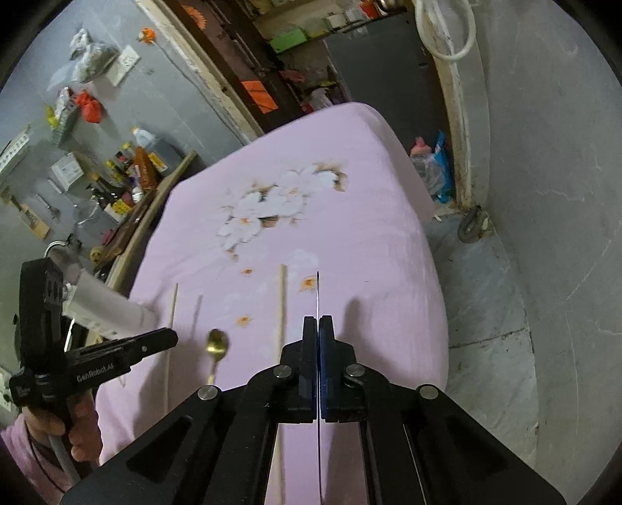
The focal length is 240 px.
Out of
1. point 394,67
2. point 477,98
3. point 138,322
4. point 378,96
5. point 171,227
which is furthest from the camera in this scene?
point 378,96

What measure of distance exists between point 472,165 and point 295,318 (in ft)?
3.102

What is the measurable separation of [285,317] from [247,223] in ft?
0.488

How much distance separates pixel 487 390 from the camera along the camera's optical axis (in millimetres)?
548

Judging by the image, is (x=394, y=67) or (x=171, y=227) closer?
(x=171, y=227)

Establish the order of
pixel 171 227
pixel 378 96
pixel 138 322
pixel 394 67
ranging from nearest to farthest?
pixel 138 322, pixel 171 227, pixel 394 67, pixel 378 96

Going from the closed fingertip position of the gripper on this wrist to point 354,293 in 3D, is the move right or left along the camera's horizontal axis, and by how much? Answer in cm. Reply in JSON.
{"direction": "right", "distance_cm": 2.8}

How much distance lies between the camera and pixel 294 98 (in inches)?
52.34

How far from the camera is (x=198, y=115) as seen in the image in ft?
2.156

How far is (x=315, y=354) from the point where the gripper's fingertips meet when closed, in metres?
0.039

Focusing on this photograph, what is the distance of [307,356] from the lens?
0.089m

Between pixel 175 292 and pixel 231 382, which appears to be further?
pixel 175 292

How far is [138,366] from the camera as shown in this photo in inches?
9.35

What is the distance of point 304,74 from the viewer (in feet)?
4.700

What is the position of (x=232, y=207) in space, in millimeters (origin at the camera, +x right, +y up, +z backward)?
(-117, 80, -329)

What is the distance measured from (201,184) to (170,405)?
414 millimetres

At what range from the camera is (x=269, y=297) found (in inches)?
7.69

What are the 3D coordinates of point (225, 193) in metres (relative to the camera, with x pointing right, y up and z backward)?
(-0.143, 0.113, -0.366)

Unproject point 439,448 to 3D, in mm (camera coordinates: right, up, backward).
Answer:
(33, -49, -41)

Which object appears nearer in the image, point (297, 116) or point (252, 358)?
point (252, 358)

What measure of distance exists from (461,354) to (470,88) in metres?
0.891

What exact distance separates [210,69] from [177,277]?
704mm

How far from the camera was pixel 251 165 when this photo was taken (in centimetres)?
37.6

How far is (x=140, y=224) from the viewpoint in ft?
1.869

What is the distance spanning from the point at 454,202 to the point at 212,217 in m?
1.084

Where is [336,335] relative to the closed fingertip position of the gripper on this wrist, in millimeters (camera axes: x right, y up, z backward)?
(15, -12, -22)

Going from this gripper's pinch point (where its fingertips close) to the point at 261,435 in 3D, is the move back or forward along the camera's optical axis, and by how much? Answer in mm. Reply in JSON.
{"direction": "back", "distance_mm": 79}
